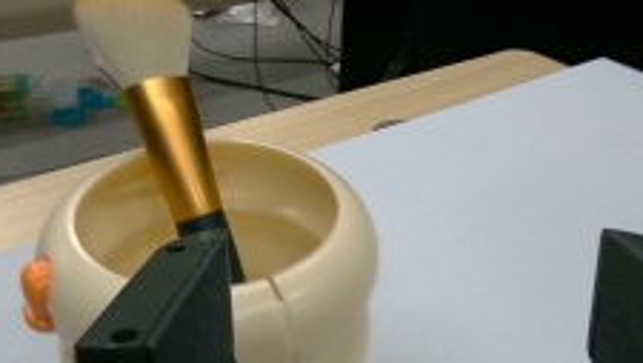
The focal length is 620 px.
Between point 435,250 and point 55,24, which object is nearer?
point 435,250

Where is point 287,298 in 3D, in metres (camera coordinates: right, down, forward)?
(-0.009, 0.031, 0.160)

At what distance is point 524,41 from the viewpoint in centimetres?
120.9

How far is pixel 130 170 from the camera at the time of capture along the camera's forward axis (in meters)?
0.210

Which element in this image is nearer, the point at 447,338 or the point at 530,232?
the point at 447,338

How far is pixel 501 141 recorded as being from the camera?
0.447m

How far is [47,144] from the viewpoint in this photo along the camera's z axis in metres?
1.611

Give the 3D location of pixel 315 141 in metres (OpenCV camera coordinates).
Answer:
(-0.003, -0.029, 0.468)

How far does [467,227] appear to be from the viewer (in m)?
0.355

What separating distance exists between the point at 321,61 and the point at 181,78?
1812mm

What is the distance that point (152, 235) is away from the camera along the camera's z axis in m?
0.218

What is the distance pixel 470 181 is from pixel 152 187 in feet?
0.780

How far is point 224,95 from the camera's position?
187.7 centimetres

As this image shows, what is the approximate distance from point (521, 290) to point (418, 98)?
10.55 inches

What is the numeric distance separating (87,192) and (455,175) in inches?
10.44

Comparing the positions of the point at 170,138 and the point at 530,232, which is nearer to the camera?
the point at 170,138

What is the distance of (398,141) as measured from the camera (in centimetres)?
43.7

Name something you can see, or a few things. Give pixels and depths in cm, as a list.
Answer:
- brush handle [172, 167]: 19.9 cm
- holder [298, 344]: 16.6 cm
